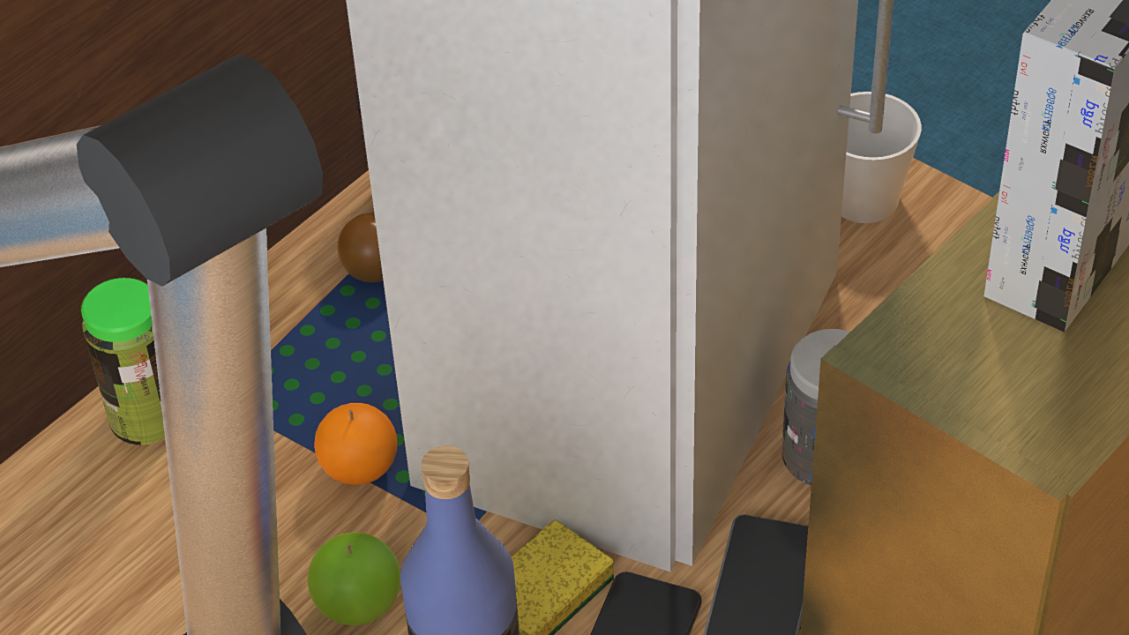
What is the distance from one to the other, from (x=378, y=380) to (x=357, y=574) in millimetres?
250

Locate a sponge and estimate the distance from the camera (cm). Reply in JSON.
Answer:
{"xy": [557, 578], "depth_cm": 170.9}

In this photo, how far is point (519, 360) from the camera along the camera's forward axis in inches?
64.24

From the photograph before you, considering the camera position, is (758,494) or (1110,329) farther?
(758,494)

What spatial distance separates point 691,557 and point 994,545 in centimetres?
34.3

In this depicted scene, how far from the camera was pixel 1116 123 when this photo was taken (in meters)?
1.349

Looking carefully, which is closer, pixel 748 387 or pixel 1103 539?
pixel 1103 539

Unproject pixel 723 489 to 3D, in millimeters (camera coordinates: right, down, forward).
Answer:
(124, 134, 1767)

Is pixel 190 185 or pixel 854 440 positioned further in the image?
pixel 854 440

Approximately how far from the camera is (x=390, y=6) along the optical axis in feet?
4.694

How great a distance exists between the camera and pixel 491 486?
5.770ft

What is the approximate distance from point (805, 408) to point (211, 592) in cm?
53.1

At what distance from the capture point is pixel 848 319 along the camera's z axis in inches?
75.27

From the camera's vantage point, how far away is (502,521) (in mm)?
1778

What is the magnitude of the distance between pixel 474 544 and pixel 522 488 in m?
0.270

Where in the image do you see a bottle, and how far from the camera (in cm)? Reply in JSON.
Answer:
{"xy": [456, 560], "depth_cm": 147.2}

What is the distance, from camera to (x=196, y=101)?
106.5 cm

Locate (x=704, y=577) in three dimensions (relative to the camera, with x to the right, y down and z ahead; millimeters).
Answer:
(107, 199, 1735)

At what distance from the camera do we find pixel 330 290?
6.414ft
